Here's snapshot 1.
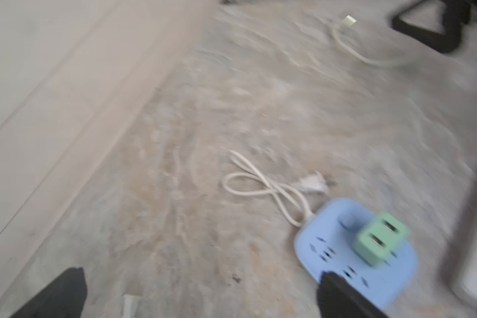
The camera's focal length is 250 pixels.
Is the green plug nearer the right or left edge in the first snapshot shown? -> right
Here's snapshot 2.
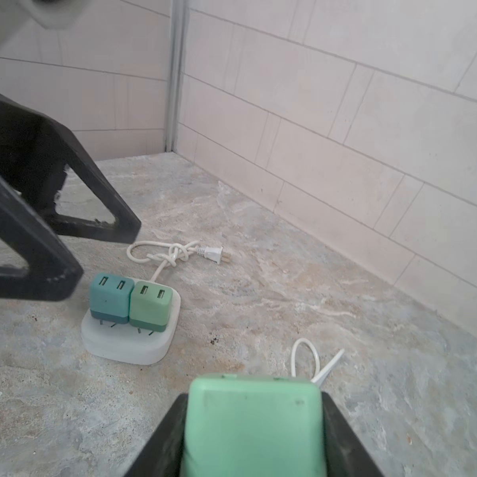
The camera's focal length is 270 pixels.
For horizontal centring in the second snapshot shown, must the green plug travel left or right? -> right
